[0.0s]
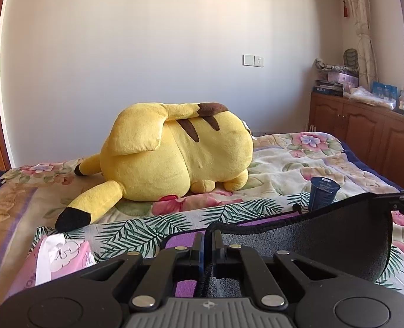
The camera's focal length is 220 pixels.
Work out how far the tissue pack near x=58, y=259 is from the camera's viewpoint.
Looking through the camera, the tissue pack near x=58, y=259 is about 21.3 centimetres away.

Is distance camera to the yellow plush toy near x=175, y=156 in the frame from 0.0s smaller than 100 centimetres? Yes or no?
yes

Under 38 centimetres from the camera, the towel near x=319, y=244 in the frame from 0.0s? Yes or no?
yes

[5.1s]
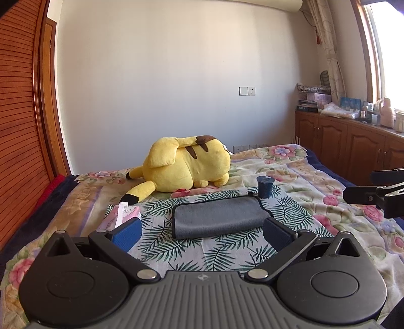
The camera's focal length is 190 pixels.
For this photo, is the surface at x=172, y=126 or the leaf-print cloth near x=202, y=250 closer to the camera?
Between the surface at x=172, y=126 and the leaf-print cloth near x=202, y=250, the lens is nearest to the leaf-print cloth near x=202, y=250.

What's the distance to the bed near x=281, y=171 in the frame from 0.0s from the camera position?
Looking through the camera, the bed near x=281, y=171 in the frame from 0.0s is about 67.0 centimetres away.

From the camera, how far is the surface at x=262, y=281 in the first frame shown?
The range from the camera to the surface at x=262, y=281 in the first frame shown is 6.6 centimetres.

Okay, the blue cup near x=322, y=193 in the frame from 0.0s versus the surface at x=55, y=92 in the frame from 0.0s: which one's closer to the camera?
When the blue cup near x=322, y=193 in the frame from 0.0s and the surface at x=55, y=92 in the frame from 0.0s are compared by distance to the camera, the closer is the blue cup near x=322, y=193 in the frame from 0.0s.

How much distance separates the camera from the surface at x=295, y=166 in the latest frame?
Looking through the camera, the surface at x=295, y=166 in the latest frame is about 94.9 centimetres away.

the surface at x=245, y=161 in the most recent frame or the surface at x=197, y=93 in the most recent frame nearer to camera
The surface at x=245, y=161 in the most recent frame and the surface at x=197, y=93 in the most recent frame differ in depth, and the closer of them is the surface at x=245, y=161 in the most recent frame.

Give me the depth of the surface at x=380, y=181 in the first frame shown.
The camera sees the surface at x=380, y=181 in the first frame shown at a depth of 58.2 centimetres.

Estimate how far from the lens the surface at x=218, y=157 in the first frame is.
Looking through the camera, the surface at x=218, y=157 in the first frame is about 51.9 centimetres away.

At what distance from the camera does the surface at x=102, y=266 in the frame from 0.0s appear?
Judging by eye, the surface at x=102, y=266 in the frame from 0.0s is 7.5 centimetres from the camera.

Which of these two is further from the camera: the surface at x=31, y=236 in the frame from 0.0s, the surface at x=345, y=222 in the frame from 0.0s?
In terms of distance to the camera, between the surface at x=31, y=236 in the frame from 0.0s and the surface at x=345, y=222 in the frame from 0.0s the larger belongs to the surface at x=31, y=236 in the frame from 0.0s.

